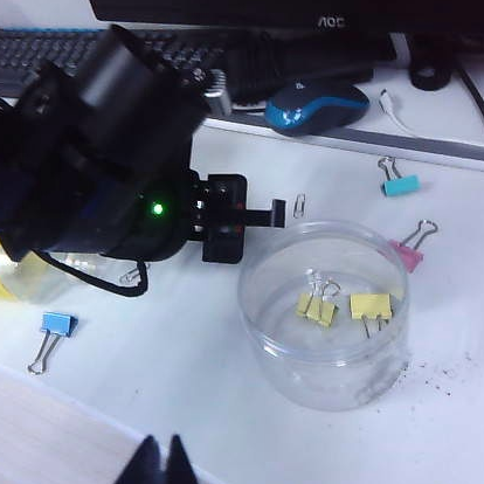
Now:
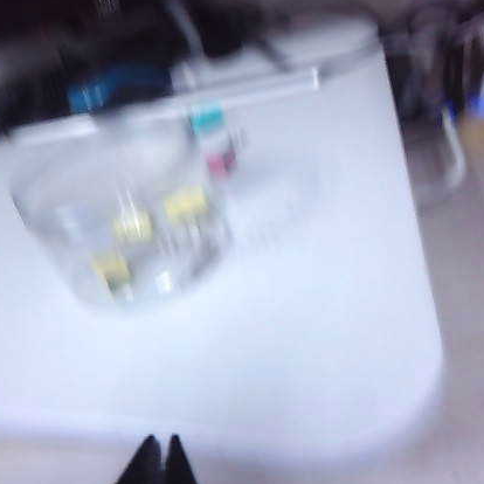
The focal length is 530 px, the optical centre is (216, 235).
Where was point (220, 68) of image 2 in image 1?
[422, 102]
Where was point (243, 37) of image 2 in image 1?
[453, 70]
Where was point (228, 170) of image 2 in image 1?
[415, 269]
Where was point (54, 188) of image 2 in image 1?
[264, 272]
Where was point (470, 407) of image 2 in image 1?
out of view
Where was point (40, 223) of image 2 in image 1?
[263, 340]
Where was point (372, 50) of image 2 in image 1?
out of view
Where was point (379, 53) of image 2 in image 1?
out of view
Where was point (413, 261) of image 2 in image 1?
out of view
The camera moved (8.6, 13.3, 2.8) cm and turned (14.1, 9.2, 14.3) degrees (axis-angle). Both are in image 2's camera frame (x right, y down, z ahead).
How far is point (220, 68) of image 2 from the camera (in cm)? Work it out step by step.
In image 1: (422, 102)
Lens distortion: small
Corrected for the turn = (422, 102) rotated by (-14.1, -9.2, -14.3) degrees = (304, 204)
Disparity in y = 204 − 68 = 136 px
Pixels from centre = 204 − 235 = -31 px
Depth = (focal length × move down − pixels from centre × move ahead) ÷ disparity = (530 × 13.3 − (-31) × 2.8) ÷ 136 = (7049 − (-86.8)) ÷ 136 = 7135.8 ÷ 136 = 52.5 cm
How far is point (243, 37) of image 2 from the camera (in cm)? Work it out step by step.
In image 1: (453, 70)
Lens distortion: small
Corrected for the turn = (453, 70) rotated by (-14.1, -9.2, -14.3) degrees = (321, 172)
Disparity in y = 172 − 37 = 135 px
Pixels from centre = 172 − 235 = -63 px
Depth = (focal length × move down − pixels from centre × move ahead) ÷ disparity = (530 × 13.3 − (-63) × 2.8) ÷ 135 = (7049 − (-176.4)) ÷ 135 = 7225.4 ÷ 135 = 53.5 cm
